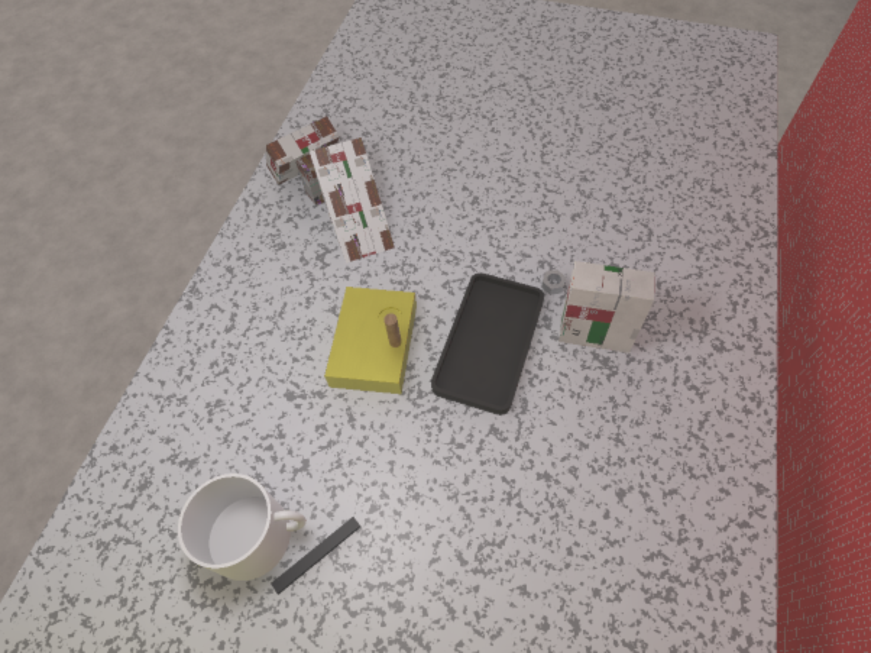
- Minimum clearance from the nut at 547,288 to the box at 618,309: 4 cm
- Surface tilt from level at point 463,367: 0°
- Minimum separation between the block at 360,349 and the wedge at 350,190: 7 cm
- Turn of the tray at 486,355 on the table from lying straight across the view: 70°
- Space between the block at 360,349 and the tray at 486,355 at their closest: 4 cm
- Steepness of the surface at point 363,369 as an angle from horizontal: 0°
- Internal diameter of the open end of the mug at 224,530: 9 cm
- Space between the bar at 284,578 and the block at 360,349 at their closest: 17 cm
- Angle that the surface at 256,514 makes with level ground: 0°
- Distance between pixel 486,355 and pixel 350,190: 33 cm
